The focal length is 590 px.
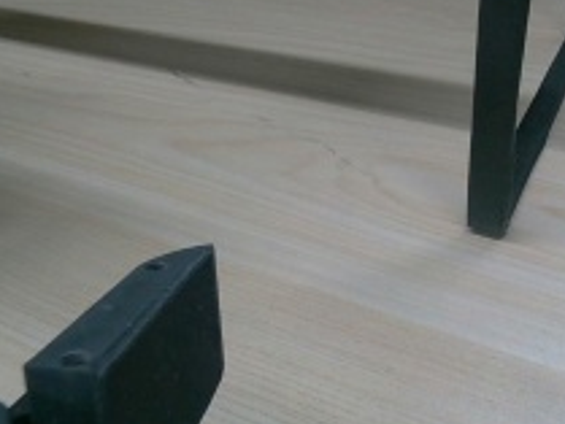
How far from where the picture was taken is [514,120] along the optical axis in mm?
105

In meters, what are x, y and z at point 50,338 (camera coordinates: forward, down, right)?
(0.120, 0.024, -0.043)

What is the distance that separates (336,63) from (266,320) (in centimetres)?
12.4

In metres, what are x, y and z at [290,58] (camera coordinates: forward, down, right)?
(0.220, -0.056, 0.004)

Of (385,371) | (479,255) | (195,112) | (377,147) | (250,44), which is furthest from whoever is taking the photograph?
(250,44)

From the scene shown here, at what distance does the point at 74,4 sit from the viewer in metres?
0.297

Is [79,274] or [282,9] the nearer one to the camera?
[79,274]

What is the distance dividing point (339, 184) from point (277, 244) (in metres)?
0.026

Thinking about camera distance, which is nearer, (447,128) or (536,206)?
(536,206)

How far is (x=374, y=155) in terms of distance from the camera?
0.522 ft

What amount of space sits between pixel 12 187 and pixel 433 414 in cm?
12.7

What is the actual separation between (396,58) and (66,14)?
0.509ft

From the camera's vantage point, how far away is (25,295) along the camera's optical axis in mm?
132

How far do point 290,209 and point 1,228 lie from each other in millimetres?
68

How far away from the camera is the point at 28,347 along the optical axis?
0.120 m

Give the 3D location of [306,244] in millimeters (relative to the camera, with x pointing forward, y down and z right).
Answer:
(133, 7, 6)

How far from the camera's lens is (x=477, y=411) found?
91 mm

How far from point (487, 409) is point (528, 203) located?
6.0 cm

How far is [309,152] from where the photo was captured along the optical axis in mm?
165

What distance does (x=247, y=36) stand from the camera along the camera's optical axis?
24.1cm

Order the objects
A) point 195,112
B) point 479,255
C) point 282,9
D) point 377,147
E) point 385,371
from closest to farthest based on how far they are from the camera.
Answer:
point 385,371
point 479,255
point 377,147
point 195,112
point 282,9

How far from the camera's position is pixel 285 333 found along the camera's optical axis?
11.2 cm

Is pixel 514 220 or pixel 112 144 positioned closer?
pixel 514 220
